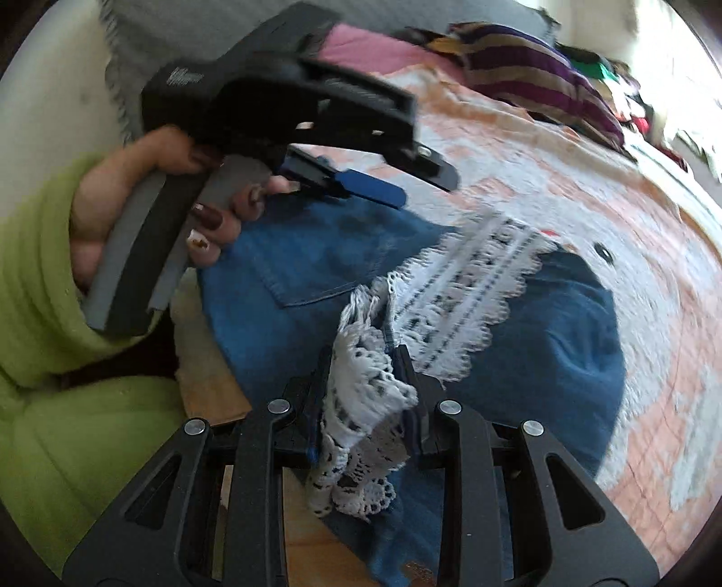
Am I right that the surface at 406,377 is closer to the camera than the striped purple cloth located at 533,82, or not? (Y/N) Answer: Y.
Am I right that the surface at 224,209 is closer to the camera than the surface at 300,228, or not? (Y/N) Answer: Y.
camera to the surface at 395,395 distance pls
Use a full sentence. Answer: The surface at 395,395 lies at roughly 79mm from the camera.
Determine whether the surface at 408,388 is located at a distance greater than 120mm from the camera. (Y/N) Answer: N.
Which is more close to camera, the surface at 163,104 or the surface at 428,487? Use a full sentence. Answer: Weighing the surface at 163,104 against the surface at 428,487 for camera distance, the nearer is the surface at 163,104.
